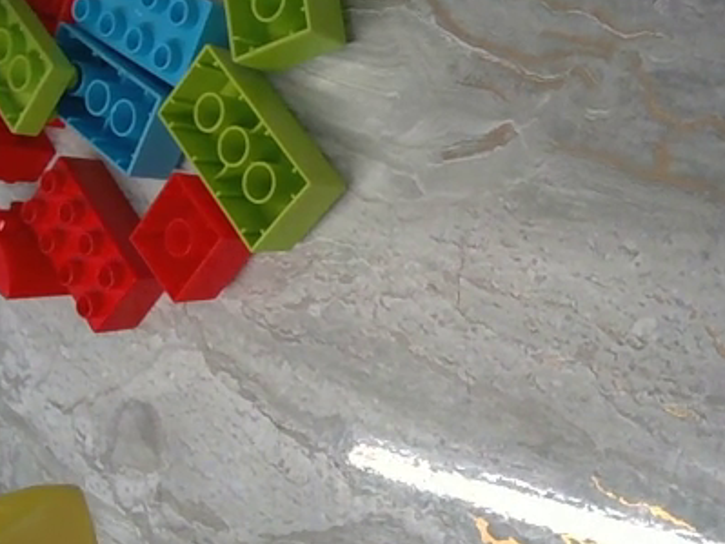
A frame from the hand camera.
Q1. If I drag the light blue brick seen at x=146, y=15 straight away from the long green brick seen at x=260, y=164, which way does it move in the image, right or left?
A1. left

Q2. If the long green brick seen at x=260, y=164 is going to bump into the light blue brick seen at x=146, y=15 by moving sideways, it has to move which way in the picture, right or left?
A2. left

